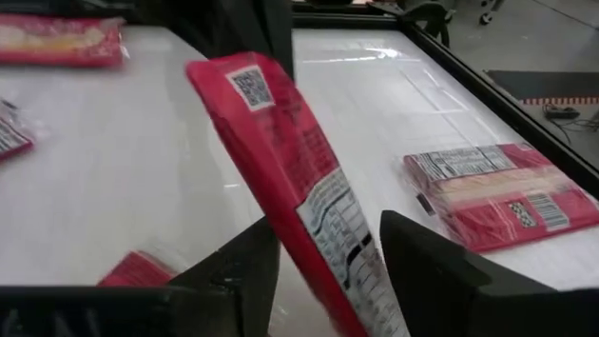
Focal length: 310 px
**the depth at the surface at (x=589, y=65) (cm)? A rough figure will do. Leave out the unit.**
298

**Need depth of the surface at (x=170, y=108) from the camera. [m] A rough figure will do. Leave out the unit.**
0.30

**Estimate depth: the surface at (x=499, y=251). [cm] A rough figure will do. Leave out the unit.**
24

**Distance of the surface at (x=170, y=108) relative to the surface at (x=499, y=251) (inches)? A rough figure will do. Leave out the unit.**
13

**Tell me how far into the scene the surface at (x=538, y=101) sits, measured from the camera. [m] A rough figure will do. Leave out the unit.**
2.32

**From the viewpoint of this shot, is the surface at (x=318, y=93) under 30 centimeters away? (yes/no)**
no

